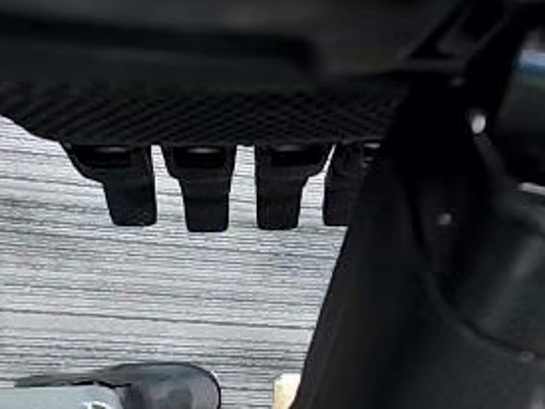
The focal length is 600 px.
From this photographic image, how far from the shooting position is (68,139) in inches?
3.56

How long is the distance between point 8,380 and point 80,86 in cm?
52.4

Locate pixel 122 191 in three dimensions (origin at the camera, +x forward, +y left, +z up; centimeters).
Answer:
(14.3, 3.5, 0.3)

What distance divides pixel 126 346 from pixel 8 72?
1.667ft

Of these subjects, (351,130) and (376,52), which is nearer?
(376,52)

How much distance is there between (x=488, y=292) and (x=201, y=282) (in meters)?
0.523

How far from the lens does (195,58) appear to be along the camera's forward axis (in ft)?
0.190

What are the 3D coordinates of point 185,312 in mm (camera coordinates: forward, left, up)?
(554, 81, -100)

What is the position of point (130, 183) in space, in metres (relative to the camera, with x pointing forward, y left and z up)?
(0.137, 0.032, 0.004)

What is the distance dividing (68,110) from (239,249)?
19.53 inches

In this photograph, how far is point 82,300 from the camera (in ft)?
1.770

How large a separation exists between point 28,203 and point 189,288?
0.163 metres

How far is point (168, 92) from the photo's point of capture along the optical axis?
0.073m

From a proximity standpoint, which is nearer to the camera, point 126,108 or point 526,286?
point 526,286

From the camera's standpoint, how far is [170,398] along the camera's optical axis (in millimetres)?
501

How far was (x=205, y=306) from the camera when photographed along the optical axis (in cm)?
55.8

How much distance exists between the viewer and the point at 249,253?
57.4cm

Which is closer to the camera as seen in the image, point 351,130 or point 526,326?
point 526,326

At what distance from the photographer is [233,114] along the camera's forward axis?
8.0 cm

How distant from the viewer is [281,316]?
568mm
